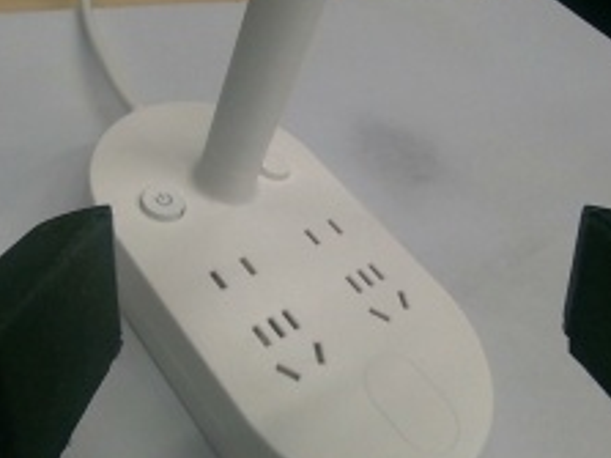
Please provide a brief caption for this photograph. White socket base with upright post
Depth to the spot at pixel (x=483, y=15), please. (Unit: m) Number only. 0.514
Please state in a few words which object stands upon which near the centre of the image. White post on the white base
Please compute the straight-line distance between the thin stem at (x=272, y=47) and the power button at (x=163, y=204). (Unit: m) Number only. 0.068
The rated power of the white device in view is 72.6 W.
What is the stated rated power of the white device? 72.6 W
Tell me whether the spot at pixel (x=549, y=100) is closer to the camera than the thin stem at (x=272, y=47). True or false? False.
Give me the depth of the power button at (x=163, y=204). (Unit: m) Number only. 0.207
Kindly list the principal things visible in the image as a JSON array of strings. ["white socket base", "upright white post", "round buttons", "socket openings", "white cord", "dark gripper fingers", "pale surface"]
